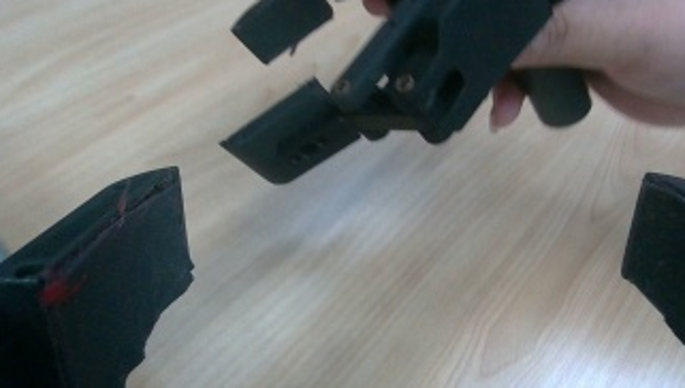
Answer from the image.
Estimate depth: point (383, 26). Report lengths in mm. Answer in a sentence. The camera sees point (383, 26) at a depth of 132 millimetres.
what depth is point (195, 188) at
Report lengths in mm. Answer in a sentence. From where the picture was taken, point (195, 188) is about 285 millimetres away.
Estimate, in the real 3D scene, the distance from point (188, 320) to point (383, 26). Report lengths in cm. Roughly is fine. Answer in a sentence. From point (188, 320) to point (383, 26) it is 18 centimetres.
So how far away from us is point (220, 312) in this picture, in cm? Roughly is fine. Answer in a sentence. The range from the camera to point (220, 312) is 24 centimetres.
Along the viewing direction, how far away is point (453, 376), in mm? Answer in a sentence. The camera sees point (453, 376) at a depth of 232 millimetres.
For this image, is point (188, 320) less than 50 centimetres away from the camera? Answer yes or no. yes
